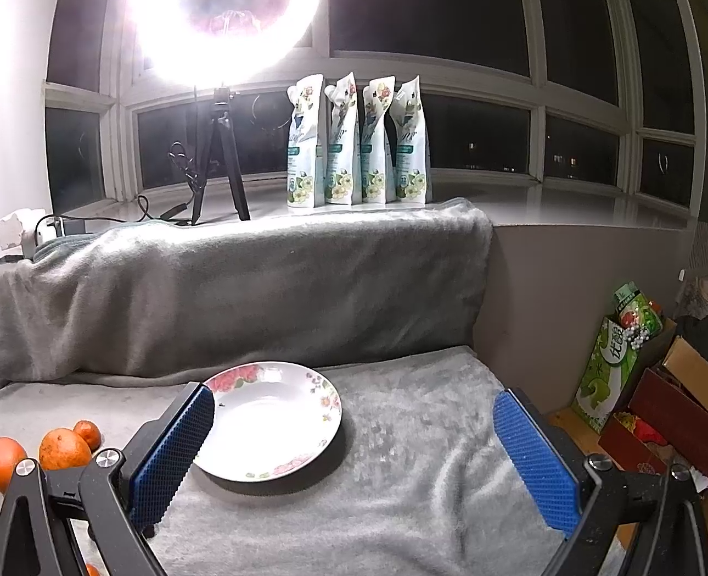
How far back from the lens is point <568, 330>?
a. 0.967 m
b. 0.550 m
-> b
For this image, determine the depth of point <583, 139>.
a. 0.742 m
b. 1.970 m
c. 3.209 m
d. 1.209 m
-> d
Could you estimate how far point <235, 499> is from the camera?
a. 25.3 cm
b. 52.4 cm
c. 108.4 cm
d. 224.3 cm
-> a
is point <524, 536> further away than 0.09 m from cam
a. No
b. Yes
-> b
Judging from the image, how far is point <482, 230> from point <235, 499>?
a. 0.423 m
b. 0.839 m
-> a
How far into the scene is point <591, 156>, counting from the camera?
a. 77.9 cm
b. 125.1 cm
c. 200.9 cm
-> b
